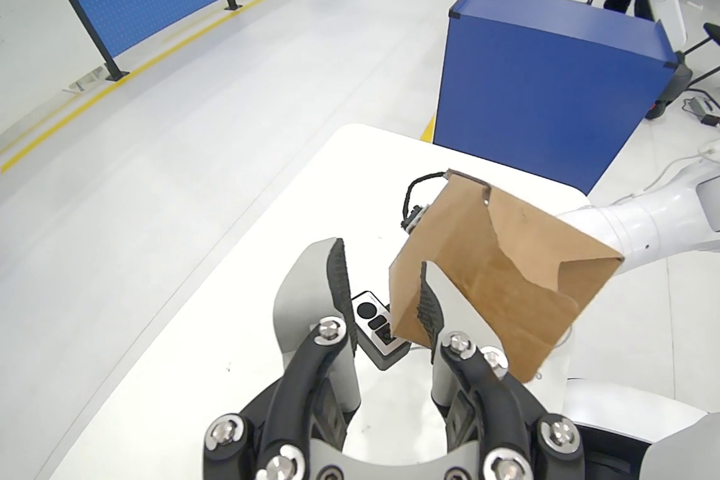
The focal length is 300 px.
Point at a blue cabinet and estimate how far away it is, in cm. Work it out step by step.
Position in the image: (548, 96)
Opposite edges: (444, 55), (643, 115)
Span in pixels = sqrt((643 - 444)^2 + (115 - 55)^2) = 208 px
Physical span: about 61.3 cm
Distance from the camera = focal length * physical span / span in pixels = 300 * 61.3 / 208 = 88.4 cm
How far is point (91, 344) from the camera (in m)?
1.139
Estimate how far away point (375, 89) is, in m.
2.075
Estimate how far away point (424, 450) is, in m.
0.387
